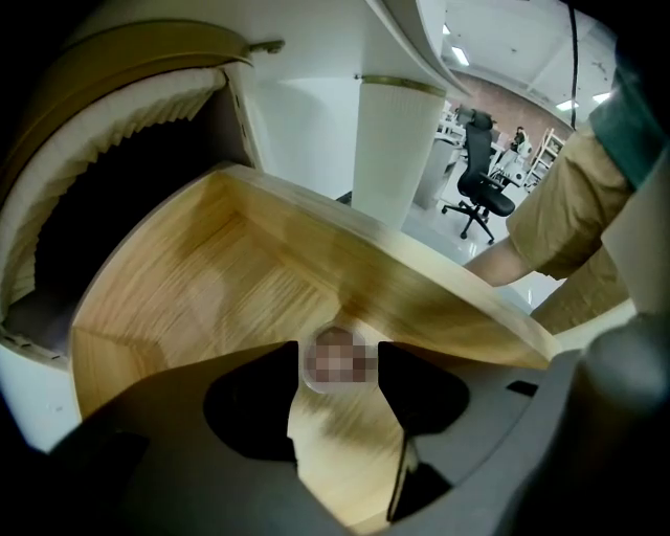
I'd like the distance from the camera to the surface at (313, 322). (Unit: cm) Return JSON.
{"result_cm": 14}

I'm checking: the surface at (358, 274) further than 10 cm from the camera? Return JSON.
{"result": false}

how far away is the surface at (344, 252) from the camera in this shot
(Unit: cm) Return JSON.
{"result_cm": 8}

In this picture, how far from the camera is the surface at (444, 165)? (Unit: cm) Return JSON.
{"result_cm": 108}

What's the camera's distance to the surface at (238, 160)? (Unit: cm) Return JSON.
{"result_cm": 11}

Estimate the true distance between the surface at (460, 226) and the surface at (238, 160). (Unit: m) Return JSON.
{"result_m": 1.94}

